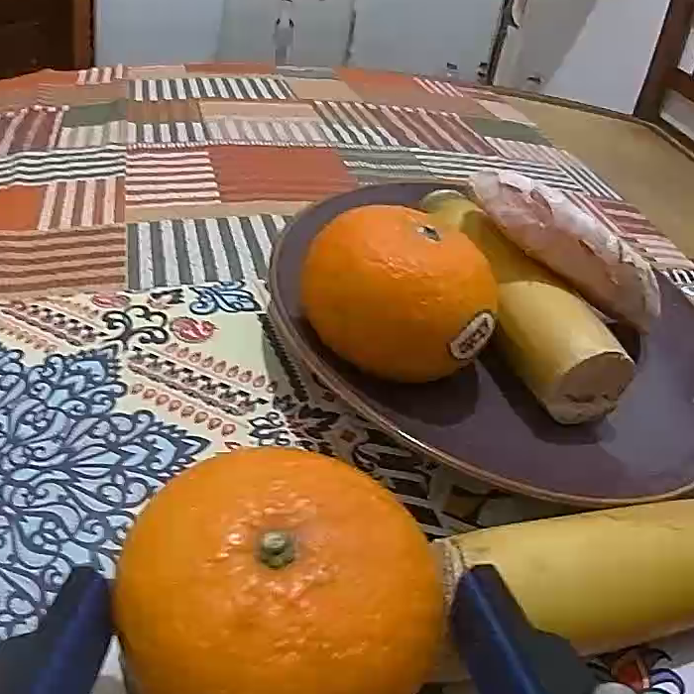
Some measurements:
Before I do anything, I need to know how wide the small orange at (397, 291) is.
0.061 m
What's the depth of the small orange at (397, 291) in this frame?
0.169 m
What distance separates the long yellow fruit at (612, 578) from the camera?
0.126 m
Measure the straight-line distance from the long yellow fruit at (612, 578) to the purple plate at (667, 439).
0.092 m
